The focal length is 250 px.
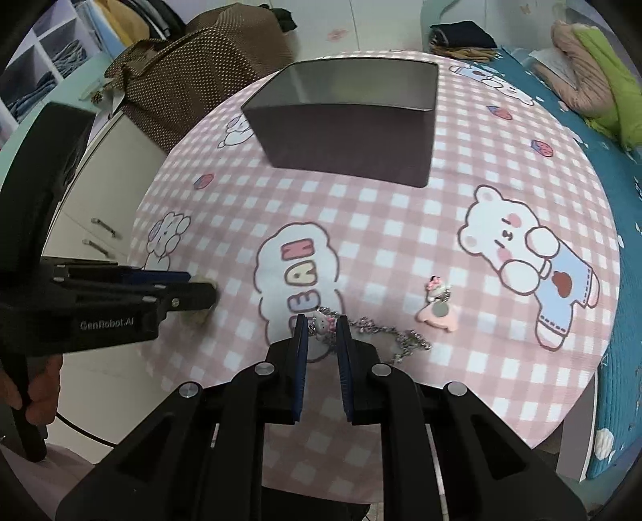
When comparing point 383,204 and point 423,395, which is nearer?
point 423,395

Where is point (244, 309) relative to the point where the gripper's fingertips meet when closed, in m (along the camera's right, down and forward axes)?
(-0.053, -0.004, 0.032)

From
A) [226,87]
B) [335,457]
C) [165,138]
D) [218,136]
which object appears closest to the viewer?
[335,457]

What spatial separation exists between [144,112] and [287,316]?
0.938m

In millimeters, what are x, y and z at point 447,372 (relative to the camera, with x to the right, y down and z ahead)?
(71, 62, 114)

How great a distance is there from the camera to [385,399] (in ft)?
0.211

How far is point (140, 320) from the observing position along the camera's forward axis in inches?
3.08

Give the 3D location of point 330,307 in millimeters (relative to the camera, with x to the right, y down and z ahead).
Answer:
(6, 28, 148)

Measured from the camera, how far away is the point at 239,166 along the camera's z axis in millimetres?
230

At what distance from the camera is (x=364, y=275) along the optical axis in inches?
5.95

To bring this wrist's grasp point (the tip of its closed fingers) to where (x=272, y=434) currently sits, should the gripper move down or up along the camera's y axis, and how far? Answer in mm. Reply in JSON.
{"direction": "down", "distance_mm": 68}

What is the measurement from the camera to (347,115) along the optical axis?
135 mm

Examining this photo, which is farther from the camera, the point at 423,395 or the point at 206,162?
the point at 206,162

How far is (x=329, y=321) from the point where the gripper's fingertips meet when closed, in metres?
0.016

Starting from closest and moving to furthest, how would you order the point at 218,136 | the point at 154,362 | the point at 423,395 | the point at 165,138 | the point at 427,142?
1. the point at 423,395
2. the point at 427,142
3. the point at 154,362
4. the point at 218,136
5. the point at 165,138

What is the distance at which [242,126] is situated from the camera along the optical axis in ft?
0.888

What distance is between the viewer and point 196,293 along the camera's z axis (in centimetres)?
14.2

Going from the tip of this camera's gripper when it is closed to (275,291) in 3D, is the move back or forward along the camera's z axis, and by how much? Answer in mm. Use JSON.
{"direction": "forward", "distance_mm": 32}

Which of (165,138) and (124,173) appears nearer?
(124,173)

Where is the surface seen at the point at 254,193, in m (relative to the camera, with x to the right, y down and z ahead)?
(-0.057, -0.059, 0.206)

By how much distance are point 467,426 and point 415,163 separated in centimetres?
15.3

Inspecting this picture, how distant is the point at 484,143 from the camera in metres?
0.173

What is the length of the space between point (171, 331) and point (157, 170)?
0.866m

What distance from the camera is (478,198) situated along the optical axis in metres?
0.153

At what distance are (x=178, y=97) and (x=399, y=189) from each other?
31.88 inches

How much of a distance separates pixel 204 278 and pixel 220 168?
12.8 cm

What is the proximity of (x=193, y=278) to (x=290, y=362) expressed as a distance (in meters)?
0.138
